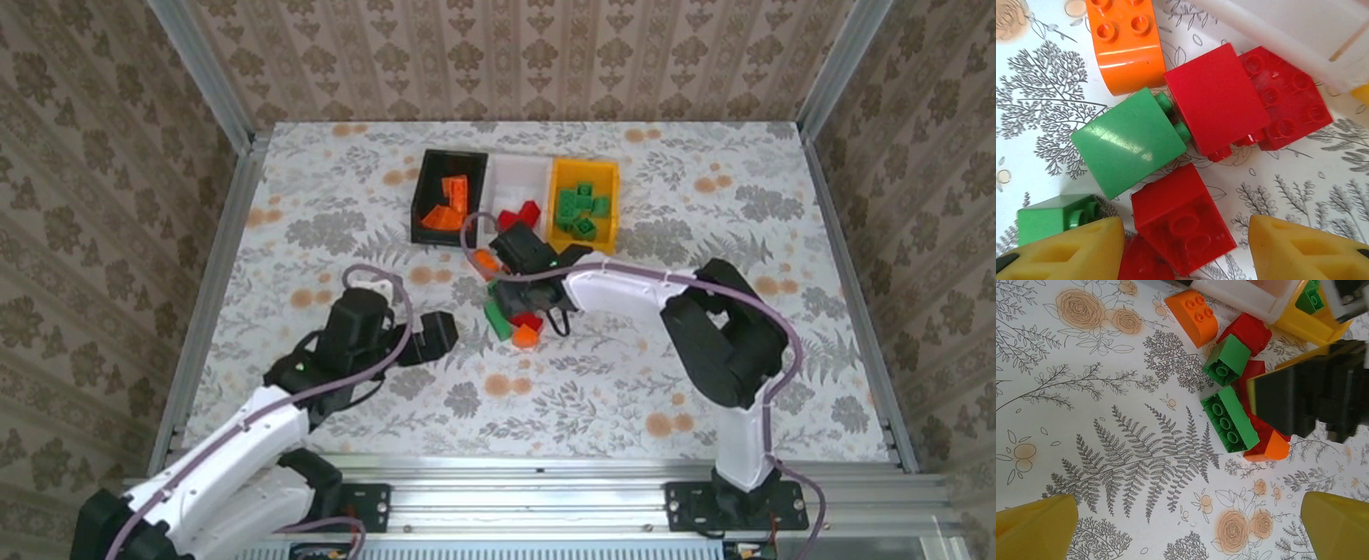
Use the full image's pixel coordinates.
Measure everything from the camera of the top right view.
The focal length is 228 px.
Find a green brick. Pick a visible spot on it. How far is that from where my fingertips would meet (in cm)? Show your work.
Where the fingertips would meet: at (1187, 226), depth: about 9.3 cm
Green brick: at (1127, 143), depth: about 9.2 cm
Ahead = object depth - fingertip depth = 9.2 - 9.3 = -0.1 cm
Right of the fingertips: about -2.4 cm
Down from the fingertips: about -3.4 cm
Straight-line distance = sqrt(ahead^2 + right^2 + down^2) = sqrt((-0.1)^2 + (-2.4)^2 + (-3.4)^2) = 4.2 cm
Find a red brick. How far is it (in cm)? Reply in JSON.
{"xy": [1182, 224], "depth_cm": 8.9}
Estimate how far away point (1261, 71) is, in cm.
10.3
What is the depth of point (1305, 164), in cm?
12.3
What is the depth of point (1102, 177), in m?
0.092
